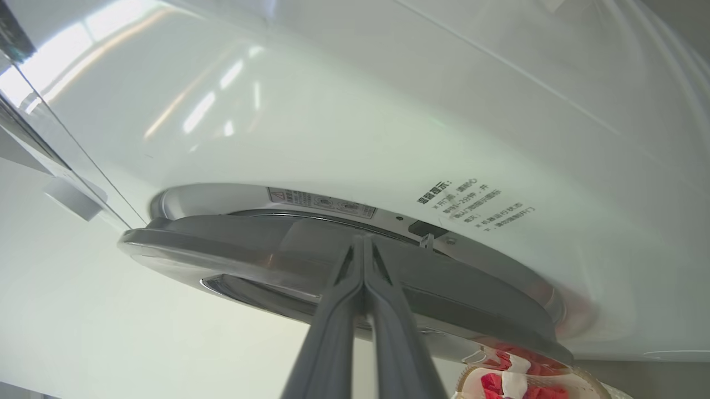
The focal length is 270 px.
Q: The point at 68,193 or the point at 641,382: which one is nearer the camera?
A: the point at 68,193
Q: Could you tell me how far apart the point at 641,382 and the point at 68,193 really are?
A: 74.2 cm
